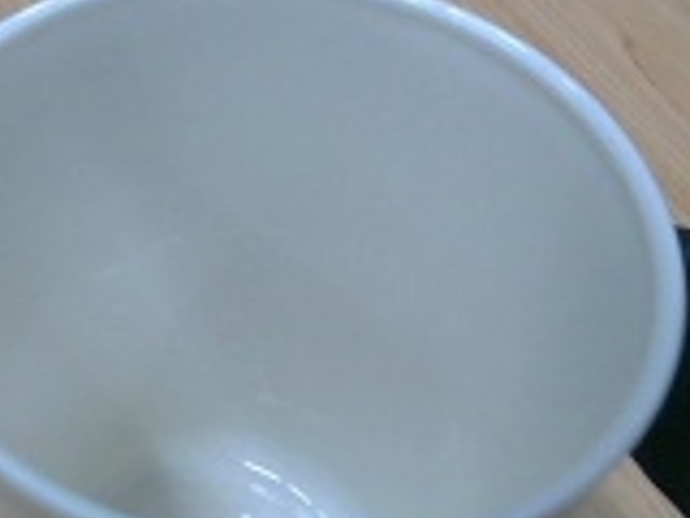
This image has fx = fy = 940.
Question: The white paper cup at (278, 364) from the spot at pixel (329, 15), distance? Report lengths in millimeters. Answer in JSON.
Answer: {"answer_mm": 62}

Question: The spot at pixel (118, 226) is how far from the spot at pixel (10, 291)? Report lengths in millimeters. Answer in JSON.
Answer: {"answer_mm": 19}

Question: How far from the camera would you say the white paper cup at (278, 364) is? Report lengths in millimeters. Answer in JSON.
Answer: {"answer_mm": 146}

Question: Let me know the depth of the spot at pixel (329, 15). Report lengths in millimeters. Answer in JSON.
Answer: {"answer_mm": 102}

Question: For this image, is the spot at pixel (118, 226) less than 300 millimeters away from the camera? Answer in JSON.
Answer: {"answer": true}

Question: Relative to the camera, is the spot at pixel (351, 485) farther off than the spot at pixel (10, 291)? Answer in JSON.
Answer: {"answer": true}

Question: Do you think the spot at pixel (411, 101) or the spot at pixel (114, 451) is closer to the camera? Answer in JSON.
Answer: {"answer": "spot at pixel (411, 101)"}

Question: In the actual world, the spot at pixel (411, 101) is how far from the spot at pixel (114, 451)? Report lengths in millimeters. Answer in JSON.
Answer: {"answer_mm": 76}

